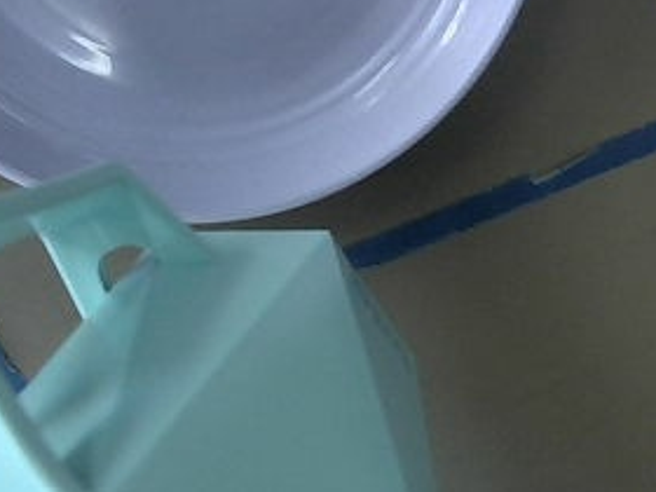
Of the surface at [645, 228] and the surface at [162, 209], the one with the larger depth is the surface at [645, 228].
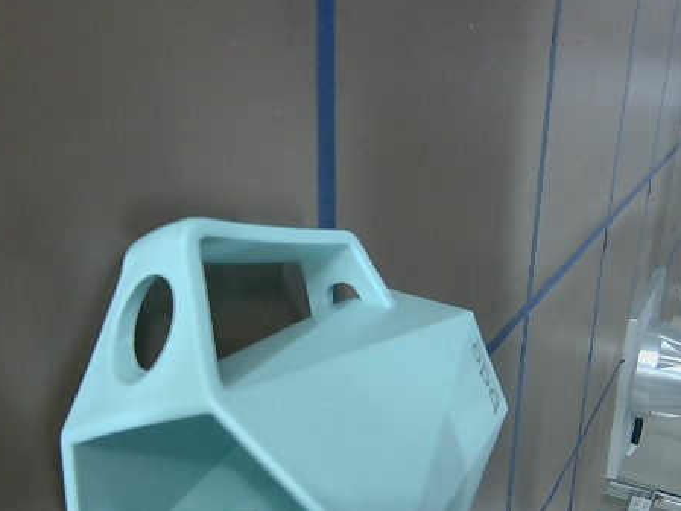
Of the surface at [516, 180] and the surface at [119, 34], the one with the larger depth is the surface at [516, 180].
